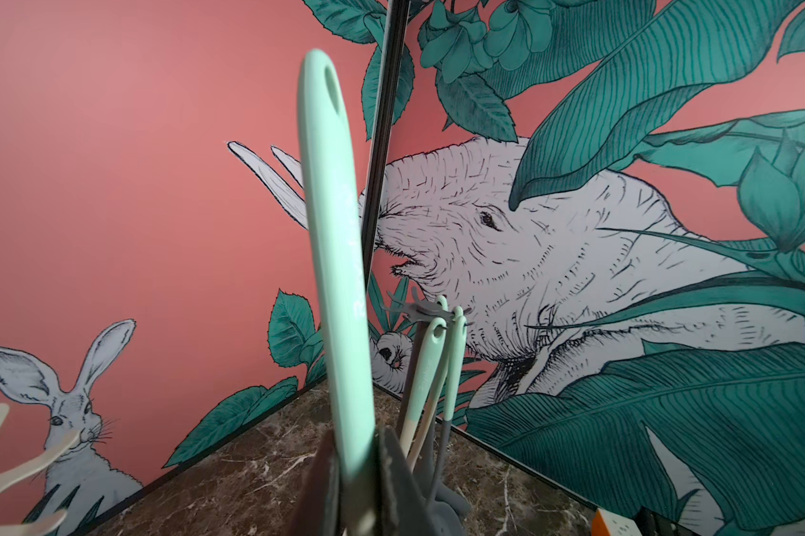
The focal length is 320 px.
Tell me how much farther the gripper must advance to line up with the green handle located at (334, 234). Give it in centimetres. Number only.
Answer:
1.1
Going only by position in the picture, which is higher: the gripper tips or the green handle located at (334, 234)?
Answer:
the green handle located at (334, 234)
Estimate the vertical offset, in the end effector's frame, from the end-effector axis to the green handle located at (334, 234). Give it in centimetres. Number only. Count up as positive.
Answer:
5.9
